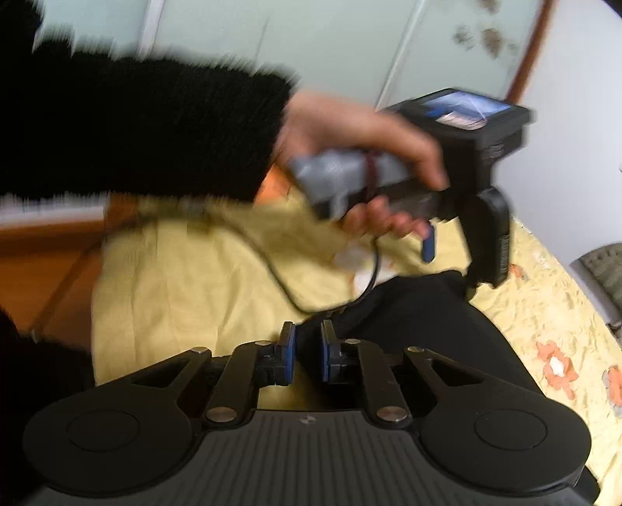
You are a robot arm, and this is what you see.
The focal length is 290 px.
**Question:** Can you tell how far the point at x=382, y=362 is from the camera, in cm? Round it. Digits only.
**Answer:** 8

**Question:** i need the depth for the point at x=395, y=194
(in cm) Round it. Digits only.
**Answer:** 18

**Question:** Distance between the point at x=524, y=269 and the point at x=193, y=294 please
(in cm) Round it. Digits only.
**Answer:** 51

